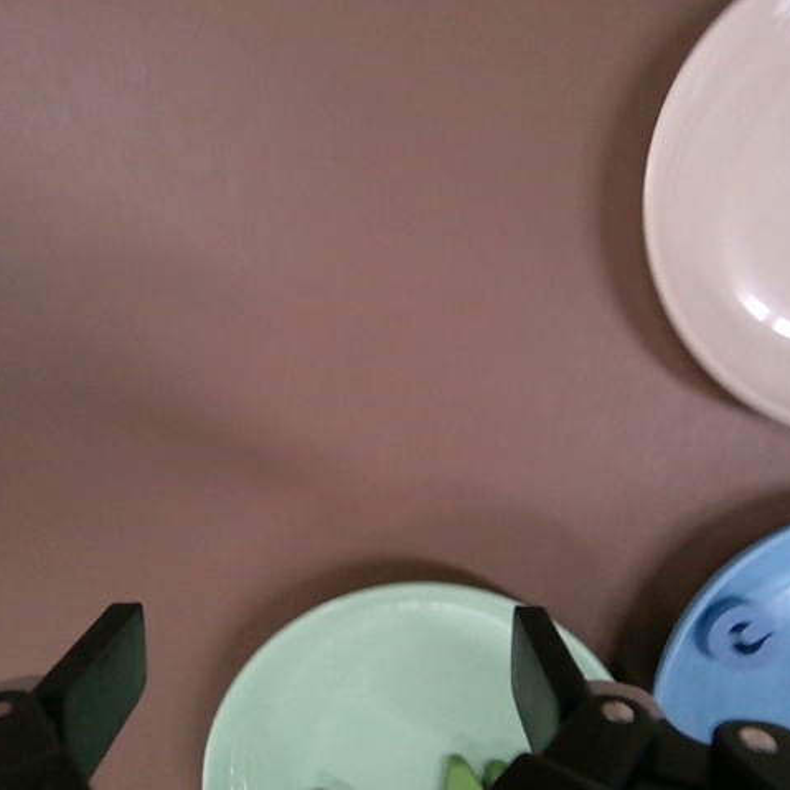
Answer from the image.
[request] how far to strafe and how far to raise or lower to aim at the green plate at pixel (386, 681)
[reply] Right 19 millimeters and down 83 millimeters.
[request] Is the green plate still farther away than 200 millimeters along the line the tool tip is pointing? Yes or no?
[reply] No.
